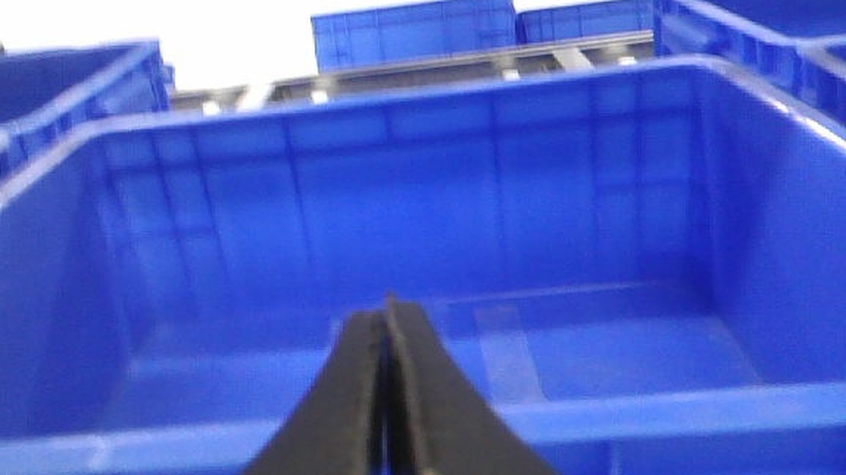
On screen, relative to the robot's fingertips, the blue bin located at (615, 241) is higher.
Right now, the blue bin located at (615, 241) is 43.3 cm from the gripper tips.
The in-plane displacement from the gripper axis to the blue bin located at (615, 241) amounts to 16.7 cm to the right and 16.2 cm down.
